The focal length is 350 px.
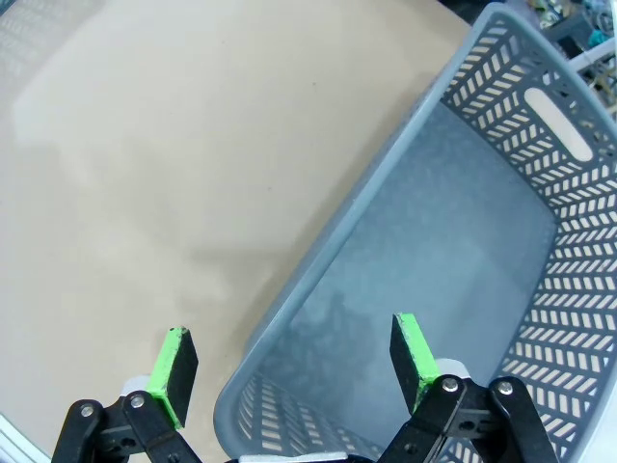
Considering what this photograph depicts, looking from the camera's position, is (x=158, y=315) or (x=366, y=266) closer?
(x=158, y=315)

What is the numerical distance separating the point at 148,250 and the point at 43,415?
0.171 metres

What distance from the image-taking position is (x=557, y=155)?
0.246m

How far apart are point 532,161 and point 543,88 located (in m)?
0.084

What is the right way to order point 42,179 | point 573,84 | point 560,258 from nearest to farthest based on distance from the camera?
point 573,84
point 42,179
point 560,258

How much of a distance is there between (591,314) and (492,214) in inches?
5.03

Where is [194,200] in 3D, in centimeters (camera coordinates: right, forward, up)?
(-8.2, 24.4, 2.9)

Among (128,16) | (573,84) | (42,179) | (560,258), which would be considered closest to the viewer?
(573,84)

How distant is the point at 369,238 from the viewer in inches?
10.32

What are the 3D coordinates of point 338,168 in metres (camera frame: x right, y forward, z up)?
(0.024, 0.268, 0.055)

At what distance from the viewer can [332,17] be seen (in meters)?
0.286

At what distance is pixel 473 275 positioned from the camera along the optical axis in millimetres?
276

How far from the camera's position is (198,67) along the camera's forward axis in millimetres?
256

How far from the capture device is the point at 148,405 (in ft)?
0.279

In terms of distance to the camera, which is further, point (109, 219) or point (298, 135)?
point (298, 135)

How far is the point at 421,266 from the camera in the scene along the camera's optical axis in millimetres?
268

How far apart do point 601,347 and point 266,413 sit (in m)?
0.237

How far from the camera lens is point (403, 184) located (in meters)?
0.273

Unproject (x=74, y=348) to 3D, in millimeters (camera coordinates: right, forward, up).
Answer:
(-175, 214, -81)

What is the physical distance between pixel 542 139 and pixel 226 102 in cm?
26.6

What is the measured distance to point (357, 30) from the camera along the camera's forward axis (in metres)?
0.289

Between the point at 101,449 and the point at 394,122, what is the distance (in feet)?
0.964

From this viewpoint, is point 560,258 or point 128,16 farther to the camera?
point 560,258
